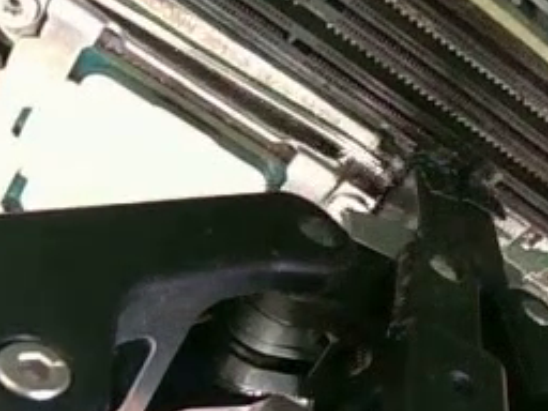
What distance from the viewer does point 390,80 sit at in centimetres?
14.7

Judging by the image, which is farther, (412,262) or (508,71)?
(508,71)

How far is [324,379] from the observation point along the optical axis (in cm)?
11.0

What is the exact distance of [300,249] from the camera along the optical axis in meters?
0.10

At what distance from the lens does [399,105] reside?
0.15 metres

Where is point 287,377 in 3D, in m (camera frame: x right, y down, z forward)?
(0.002, 0.022, 0.109)

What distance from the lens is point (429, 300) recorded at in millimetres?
106

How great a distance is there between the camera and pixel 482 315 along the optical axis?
117mm

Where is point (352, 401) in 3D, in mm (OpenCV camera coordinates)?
(9, 23, 98)

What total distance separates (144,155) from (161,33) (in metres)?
0.02

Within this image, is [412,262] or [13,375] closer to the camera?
[13,375]

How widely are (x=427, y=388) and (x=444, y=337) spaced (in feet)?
0.04

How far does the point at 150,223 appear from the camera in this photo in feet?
0.32

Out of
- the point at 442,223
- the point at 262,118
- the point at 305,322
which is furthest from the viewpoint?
the point at 262,118

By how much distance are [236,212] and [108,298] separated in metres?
0.03

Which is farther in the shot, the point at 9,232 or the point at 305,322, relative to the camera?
the point at 305,322

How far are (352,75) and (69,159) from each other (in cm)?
5.8

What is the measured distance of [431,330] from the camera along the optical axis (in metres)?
0.10

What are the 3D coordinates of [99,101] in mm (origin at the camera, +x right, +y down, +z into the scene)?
(-31, -18, 158)

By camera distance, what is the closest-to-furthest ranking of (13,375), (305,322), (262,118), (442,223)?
(13,375) → (305,322) → (442,223) → (262,118)

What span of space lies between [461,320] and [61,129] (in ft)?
0.30

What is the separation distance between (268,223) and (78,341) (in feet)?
0.11

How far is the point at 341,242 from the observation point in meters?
0.11
